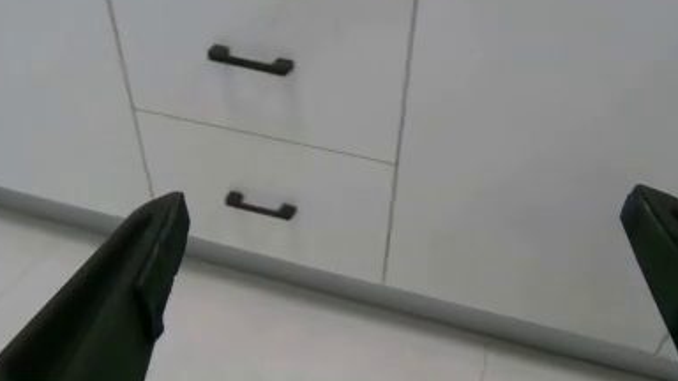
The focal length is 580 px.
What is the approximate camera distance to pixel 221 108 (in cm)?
76.9

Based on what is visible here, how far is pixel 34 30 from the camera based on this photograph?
80.9cm

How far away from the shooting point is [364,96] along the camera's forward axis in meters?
0.688

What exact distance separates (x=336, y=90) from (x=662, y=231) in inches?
23.72

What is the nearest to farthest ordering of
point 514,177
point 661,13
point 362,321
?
point 661,13
point 514,177
point 362,321

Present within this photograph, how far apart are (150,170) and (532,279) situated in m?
0.564

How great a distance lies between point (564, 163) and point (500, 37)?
160mm

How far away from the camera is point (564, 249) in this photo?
0.705 metres

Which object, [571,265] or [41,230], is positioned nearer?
[571,265]

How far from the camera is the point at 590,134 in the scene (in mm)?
619

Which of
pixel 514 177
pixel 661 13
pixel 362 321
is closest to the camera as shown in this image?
pixel 661 13

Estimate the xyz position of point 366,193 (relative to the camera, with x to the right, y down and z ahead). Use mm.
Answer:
(37, 5, 763)

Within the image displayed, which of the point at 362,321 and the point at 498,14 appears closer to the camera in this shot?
the point at 498,14

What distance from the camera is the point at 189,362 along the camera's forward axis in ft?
2.784

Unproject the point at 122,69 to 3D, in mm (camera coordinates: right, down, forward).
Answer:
(-281, -156, 792)

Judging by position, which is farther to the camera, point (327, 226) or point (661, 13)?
point (327, 226)

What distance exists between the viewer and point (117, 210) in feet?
3.135

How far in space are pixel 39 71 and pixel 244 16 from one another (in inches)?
13.69

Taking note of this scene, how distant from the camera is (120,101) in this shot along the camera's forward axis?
824mm

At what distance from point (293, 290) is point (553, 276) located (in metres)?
0.411

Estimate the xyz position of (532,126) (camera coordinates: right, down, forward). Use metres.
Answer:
(0.214, -0.070, 0.637)

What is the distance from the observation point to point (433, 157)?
2.300 feet

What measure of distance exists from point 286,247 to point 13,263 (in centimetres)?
49.7
